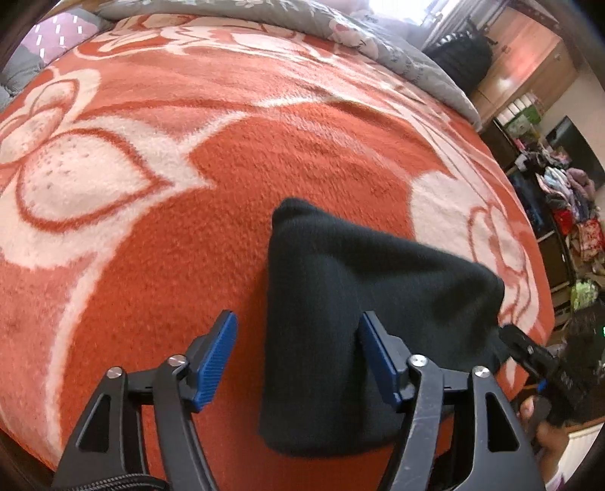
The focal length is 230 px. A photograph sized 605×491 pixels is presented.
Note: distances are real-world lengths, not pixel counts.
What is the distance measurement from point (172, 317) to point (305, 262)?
0.10 m

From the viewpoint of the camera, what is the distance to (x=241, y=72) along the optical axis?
31.0cm

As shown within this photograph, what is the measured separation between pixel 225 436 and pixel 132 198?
0.688ft

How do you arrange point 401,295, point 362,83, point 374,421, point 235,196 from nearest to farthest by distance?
point 374,421, point 401,295, point 235,196, point 362,83

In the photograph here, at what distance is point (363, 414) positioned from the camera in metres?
0.10

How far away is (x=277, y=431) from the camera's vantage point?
9.7 cm

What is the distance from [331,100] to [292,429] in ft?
1.44

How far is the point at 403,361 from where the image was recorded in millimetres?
76

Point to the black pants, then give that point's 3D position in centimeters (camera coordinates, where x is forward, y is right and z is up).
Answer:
(340, 302), at (12.5, 2.4, -2.6)

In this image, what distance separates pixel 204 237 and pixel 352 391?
15.4 cm

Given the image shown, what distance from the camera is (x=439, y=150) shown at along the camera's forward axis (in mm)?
419

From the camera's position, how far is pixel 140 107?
8.42 inches

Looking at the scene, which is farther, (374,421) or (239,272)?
(239,272)

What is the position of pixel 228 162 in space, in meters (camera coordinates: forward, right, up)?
(0.218, -0.070, 0.094)

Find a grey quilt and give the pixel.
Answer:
(397,49)

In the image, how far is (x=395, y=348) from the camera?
0.279 feet

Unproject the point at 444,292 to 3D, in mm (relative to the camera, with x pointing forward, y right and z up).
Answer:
(153, 113, -29)

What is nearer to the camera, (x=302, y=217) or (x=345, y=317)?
(x=345, y=317)

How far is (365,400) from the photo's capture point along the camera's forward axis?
4.04 inches
